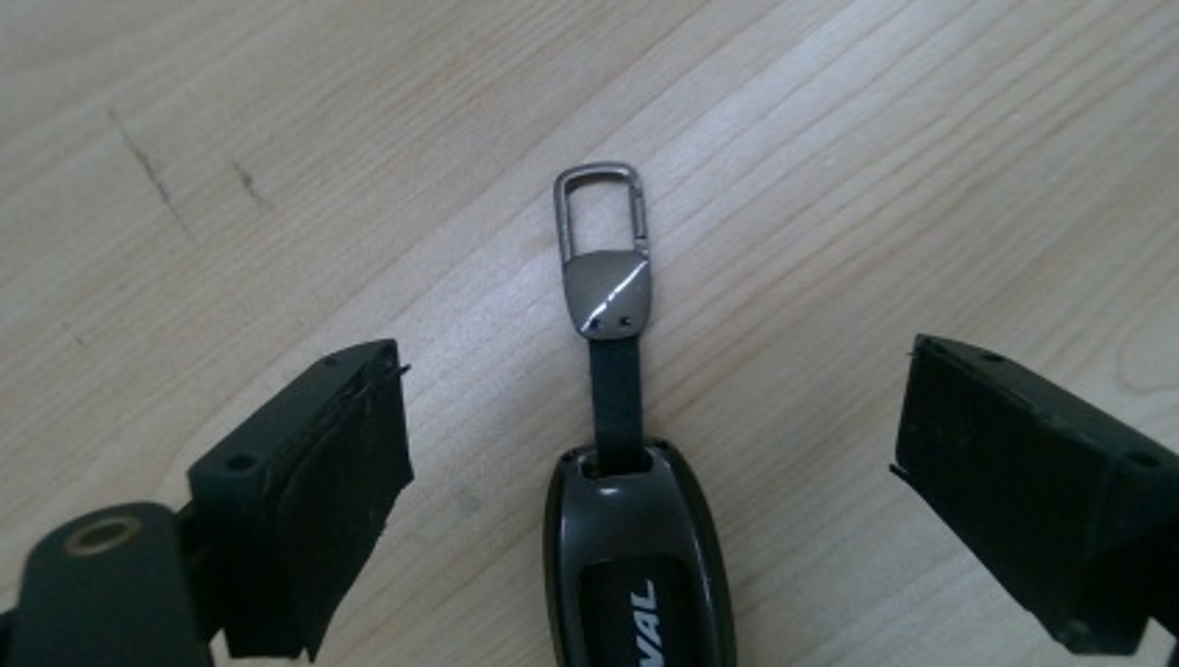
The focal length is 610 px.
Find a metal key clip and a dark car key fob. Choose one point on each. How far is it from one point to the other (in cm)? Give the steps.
Metal key clip: at (607, 273), depth ~ 14.2 cm
Dark car key fob: at (640, 610), depth ~ 12.8 cm
Gap in the image plane ~ 7.3 cm
Depth gap = 14.2 - 12.8 = 1.4 cm
Distance = sqrt(gap in the image plane**2 + depth gap**2) = sqrt(7.3**2 + 1.4**2) = 7.4 cm
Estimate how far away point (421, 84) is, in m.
0.153
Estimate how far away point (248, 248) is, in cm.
15.6
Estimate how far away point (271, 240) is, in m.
0.156
